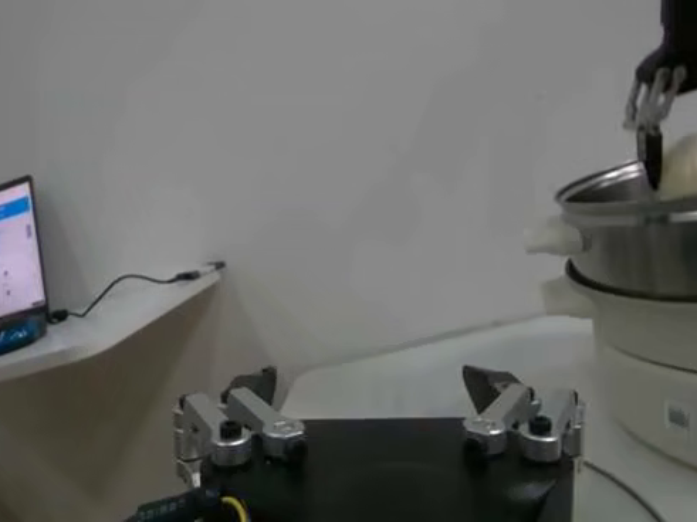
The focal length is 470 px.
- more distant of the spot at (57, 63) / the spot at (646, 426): the spot at (57, 63)
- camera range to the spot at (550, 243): 15.9 inches
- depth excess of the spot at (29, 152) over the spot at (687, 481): 17.1 inches
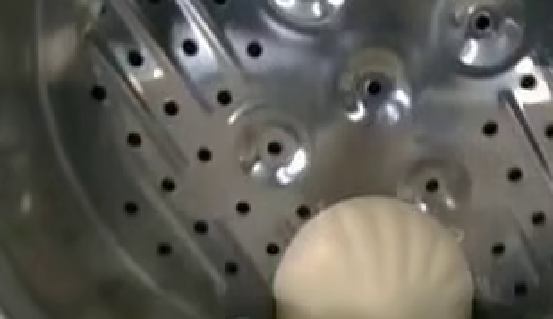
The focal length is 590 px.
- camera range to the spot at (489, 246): 9.9 inches
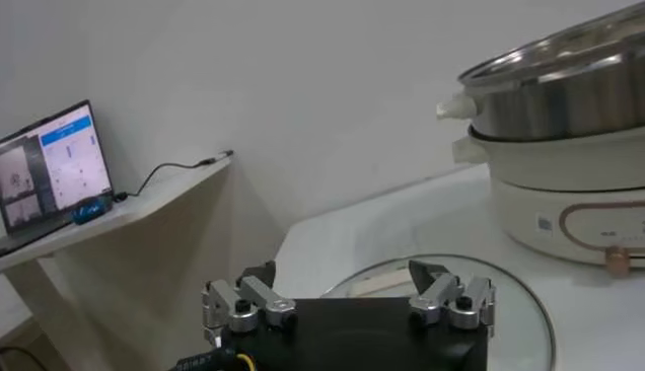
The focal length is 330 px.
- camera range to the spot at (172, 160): 32.3 inches
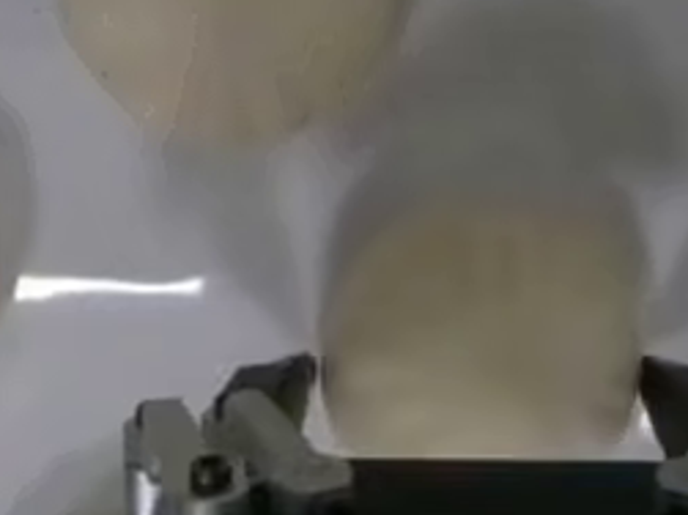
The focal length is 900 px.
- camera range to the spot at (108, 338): 9.6 inches
